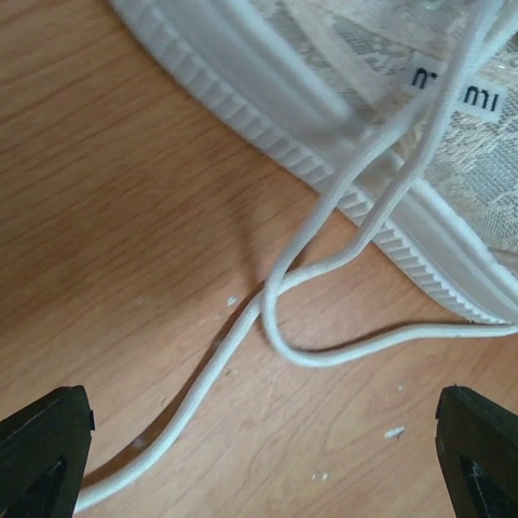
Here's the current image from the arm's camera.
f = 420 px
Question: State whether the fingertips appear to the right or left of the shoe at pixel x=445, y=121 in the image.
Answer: Left.

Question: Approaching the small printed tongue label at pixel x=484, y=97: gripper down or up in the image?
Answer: Up.

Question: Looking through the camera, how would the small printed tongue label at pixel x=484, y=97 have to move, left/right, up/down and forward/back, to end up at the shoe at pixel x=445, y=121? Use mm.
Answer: Left: 11 millimetres, down: 7 millimetres, back: 4 millimetres.

